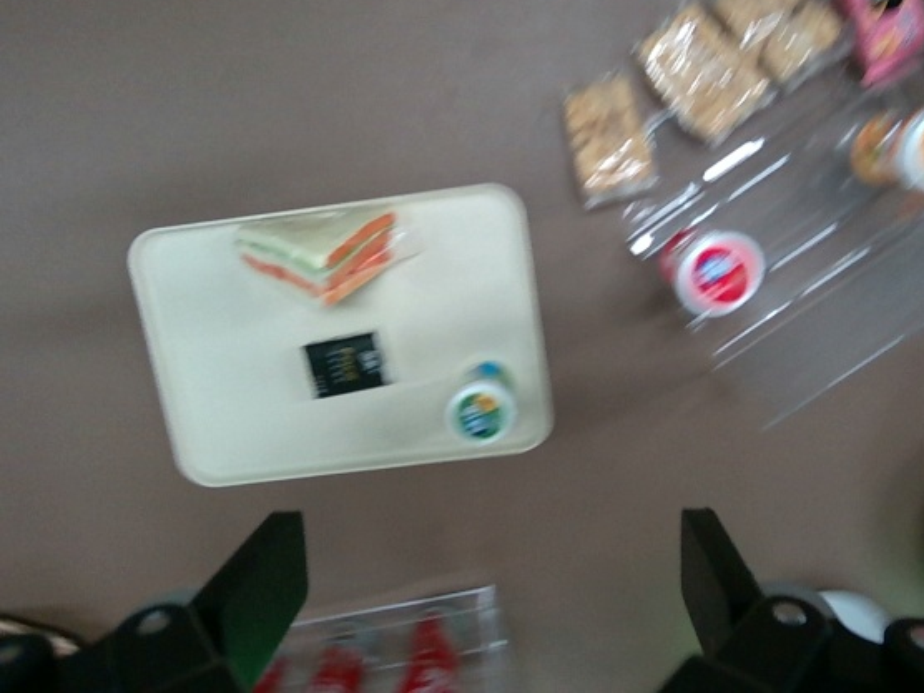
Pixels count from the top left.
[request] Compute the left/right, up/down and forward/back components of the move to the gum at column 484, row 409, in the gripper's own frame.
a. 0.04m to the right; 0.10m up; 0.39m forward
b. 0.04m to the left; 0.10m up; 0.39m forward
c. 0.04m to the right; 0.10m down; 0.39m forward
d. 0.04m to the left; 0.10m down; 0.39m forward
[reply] d
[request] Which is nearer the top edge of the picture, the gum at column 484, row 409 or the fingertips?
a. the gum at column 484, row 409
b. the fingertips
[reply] a
